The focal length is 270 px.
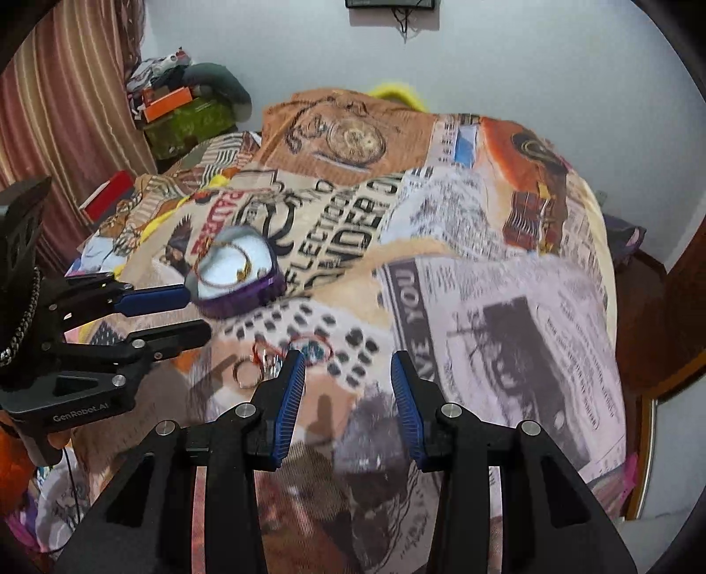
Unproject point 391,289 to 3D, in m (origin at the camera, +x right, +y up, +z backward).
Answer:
(0.036, 0.002, -0.206)

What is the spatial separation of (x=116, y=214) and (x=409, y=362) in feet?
3.54

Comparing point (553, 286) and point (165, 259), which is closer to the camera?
point (553, 286)

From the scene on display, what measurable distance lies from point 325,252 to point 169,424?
23.5 cm

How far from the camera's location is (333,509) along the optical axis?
11.1cm

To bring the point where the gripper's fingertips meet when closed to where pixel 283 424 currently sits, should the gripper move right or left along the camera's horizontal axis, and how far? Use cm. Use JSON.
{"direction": "left", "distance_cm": 2.0}

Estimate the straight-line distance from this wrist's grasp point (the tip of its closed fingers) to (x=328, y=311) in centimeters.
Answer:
7.4

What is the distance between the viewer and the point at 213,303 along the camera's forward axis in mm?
232

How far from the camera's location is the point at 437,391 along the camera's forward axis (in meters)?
0.09

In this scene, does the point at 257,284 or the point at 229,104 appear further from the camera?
the point at 229,104

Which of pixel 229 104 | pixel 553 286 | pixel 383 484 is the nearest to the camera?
pixel 383 484

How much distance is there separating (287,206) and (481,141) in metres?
0.50

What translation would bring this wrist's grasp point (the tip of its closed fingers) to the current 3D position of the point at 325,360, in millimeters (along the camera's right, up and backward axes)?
(-13, -11, -54)

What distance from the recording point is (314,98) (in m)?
0.53

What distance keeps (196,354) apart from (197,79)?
64.06 inches

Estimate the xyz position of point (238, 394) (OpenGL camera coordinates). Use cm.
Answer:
(-7.1, -6.9, -16.5)

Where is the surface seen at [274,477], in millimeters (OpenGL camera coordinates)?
(-40, -106, -126)

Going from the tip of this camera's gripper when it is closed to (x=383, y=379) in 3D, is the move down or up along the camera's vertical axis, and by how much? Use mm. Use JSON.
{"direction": "down", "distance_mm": 22}

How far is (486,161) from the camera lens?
0.49 m

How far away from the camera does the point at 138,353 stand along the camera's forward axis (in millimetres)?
108

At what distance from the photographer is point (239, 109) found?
1.39 meters

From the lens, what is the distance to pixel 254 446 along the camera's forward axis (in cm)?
6.6

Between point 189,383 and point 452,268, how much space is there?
0.23 metres

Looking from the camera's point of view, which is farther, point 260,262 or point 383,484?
point 260,262

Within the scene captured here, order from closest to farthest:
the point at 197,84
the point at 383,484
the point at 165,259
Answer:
1. the point at 383,484
2. the point at 165,259
3. the point at 197,84

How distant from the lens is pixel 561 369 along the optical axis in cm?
16.9

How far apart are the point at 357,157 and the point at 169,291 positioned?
468mm
